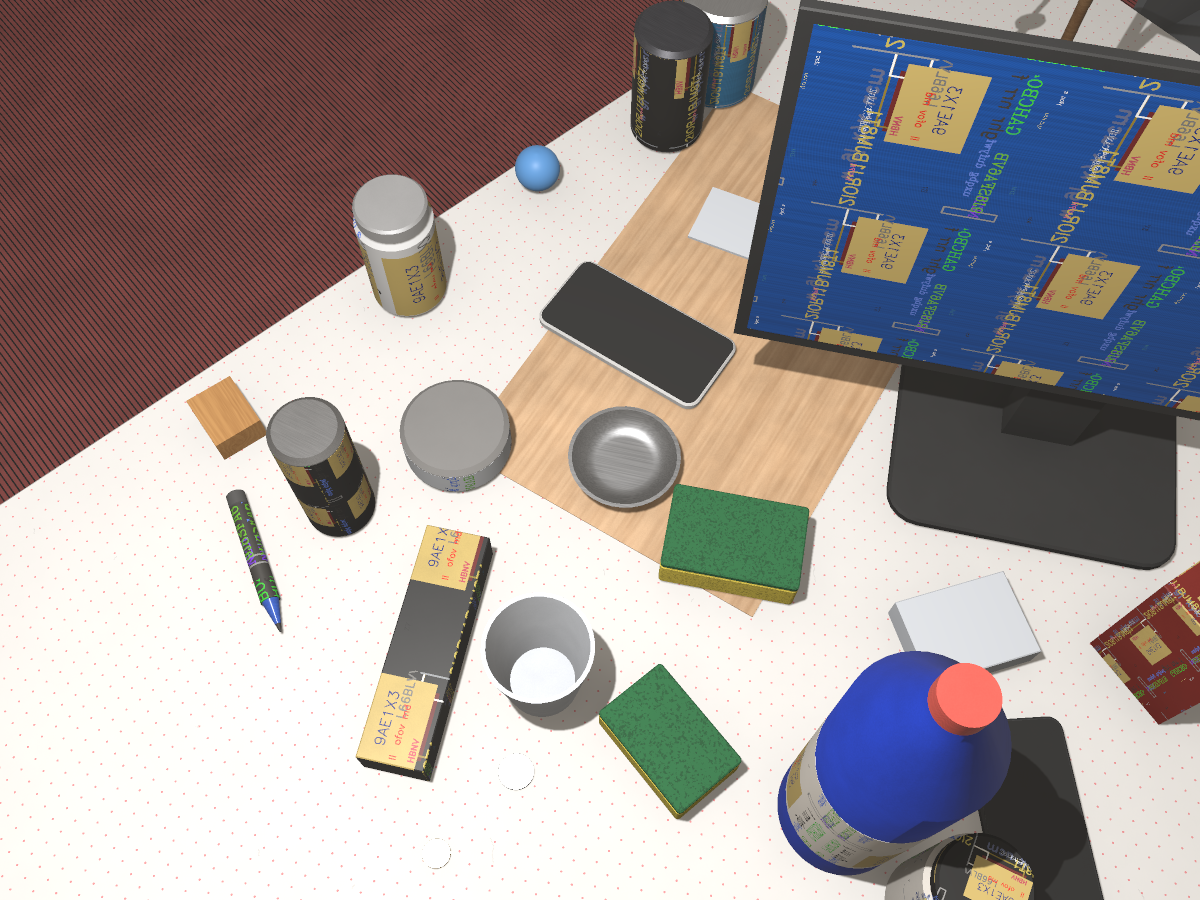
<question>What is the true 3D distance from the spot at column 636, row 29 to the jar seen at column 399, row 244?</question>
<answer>Roughly 28cm</answer>
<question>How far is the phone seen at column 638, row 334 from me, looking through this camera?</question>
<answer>Roughly 97cm</answer>
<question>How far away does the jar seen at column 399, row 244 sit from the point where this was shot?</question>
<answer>Roughly 90cm</answer>
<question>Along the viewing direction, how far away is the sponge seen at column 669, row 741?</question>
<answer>Roughly 80cm</answer>
